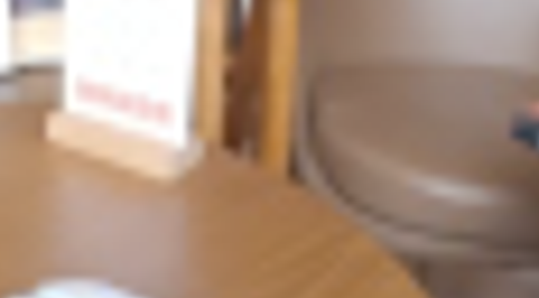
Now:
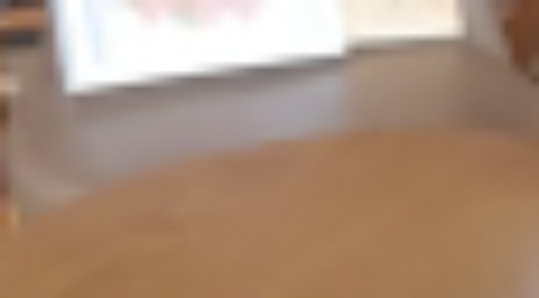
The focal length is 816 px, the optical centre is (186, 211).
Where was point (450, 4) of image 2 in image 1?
hidden
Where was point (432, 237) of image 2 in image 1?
out of view
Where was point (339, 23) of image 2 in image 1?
[8, 44]
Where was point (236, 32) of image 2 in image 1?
out of view
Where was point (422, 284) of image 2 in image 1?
out of view
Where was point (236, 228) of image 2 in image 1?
out of view
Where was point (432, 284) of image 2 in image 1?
out of view
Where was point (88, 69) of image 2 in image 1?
out of view
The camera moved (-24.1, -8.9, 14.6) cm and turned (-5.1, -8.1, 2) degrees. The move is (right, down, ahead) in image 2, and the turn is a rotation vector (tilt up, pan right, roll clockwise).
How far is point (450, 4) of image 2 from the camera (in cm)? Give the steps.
Same point in image 1: hidden, so can't triangulate
Depth ≈ 84.4 cm
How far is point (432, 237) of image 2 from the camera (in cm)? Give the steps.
Same point in image 1: out of view, so can't triangulate
Depth ≈ 40.0 cm
